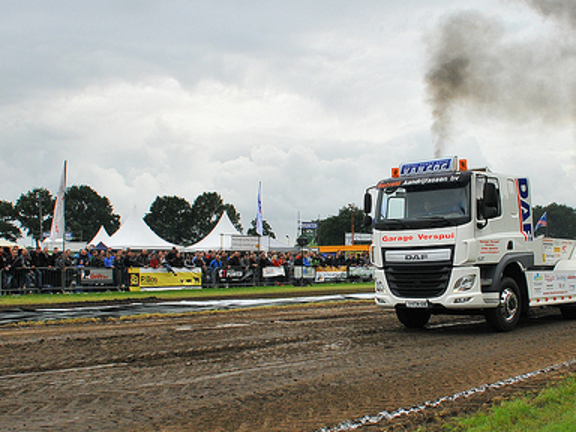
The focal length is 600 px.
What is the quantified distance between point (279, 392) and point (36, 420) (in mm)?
2403

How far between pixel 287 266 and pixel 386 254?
1964 centimetres

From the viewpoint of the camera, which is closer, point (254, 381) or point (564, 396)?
point (564, 396)

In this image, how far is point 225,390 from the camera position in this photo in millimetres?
6872

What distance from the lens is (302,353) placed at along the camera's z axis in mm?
9360

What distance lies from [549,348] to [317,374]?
170 inches

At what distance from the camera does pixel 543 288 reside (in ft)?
41.0

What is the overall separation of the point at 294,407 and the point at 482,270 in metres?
6.38

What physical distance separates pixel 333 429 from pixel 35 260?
21.8 meters

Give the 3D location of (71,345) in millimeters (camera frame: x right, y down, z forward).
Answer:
(-3564, 2170, 10422)

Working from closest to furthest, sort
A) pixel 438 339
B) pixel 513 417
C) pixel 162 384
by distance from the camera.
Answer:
pixel 513 417 → pixel 162 384 → pixel 438 339

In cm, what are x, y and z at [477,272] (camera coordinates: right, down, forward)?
(359, 107, 1099)

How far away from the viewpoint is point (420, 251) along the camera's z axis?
11342mm

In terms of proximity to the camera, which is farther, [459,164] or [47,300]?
[47,300]

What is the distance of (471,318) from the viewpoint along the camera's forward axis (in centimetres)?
1480

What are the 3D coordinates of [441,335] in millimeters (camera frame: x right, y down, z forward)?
(3042, 2361, 11522)

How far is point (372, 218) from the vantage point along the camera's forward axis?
12264 millimetres

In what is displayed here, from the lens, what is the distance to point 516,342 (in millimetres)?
10167

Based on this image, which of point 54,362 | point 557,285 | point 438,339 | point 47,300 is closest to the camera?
point 54,362

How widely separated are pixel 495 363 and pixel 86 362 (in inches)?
228

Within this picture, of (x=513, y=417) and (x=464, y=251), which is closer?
(x=513, y=417)

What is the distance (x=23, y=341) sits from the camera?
11081 millimetres

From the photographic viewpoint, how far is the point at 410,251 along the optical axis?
1150 centimetres
